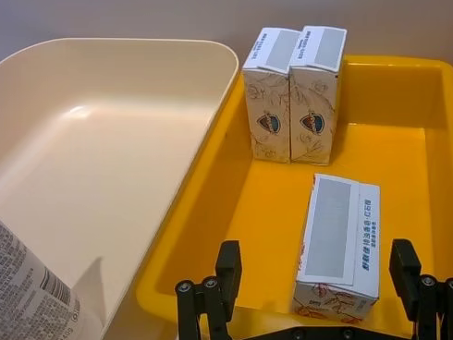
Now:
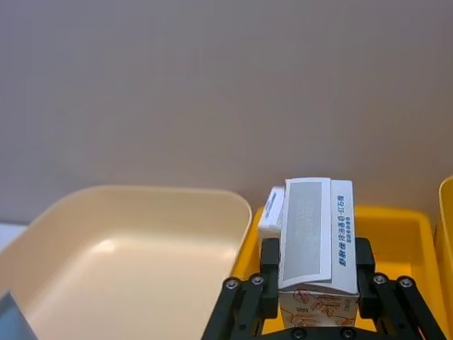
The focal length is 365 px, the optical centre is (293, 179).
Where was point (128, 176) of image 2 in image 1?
[87, 23]
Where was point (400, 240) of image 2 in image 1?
[415, 98]
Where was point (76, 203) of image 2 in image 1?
[31, 59]
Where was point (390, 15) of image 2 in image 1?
out of view
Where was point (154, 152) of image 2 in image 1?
out of view
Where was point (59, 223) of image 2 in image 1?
[13, 81]
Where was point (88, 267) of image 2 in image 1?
[57, 135]
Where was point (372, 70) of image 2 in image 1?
out of view
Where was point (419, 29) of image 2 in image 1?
out of view
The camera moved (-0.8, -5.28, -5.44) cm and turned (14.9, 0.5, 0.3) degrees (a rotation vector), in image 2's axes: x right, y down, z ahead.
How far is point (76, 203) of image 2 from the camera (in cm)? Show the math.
Match in image 1: (31, 59)
Lens distortion: too large to triangulate
Depth by eye ≈ 44.2 cm
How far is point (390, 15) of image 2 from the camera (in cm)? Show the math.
Match in image 1: out of view, so can't triangulate
Depth by eye ≈ 28.3 cm
